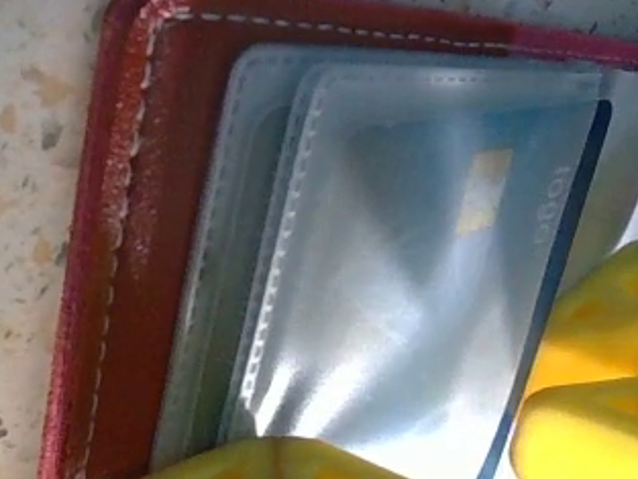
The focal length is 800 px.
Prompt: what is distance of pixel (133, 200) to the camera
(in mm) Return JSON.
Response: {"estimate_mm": 67}

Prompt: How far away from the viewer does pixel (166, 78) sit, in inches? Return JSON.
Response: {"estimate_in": 2.5}

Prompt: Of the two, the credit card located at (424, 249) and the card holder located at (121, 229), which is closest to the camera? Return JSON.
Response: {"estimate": "card holder"}

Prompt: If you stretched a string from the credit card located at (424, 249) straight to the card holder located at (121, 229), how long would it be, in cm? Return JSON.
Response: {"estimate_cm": 4.4}

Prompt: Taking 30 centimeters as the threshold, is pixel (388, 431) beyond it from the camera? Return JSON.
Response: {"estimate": false}

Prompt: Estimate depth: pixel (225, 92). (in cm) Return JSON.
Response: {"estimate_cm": 6.9}

